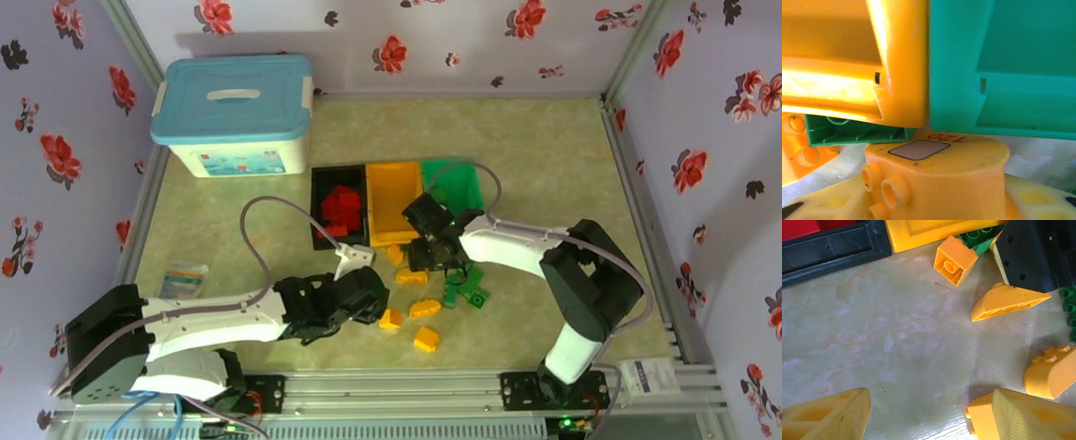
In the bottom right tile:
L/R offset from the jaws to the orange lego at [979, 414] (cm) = 3.8 to the right
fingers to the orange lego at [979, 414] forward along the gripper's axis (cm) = 2.2
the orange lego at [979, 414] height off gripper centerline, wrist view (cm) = 5.5 down
